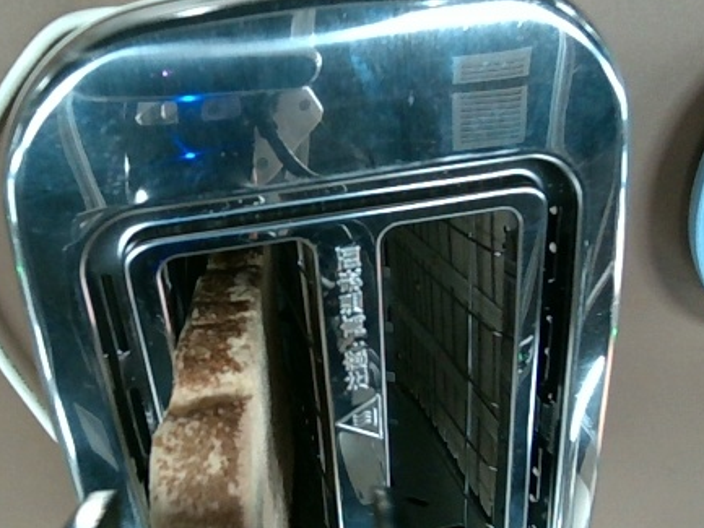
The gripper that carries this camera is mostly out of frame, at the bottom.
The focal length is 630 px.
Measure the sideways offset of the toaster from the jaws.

1.4 inches to the right.

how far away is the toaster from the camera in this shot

5.5 inches.

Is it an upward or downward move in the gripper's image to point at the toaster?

Up.

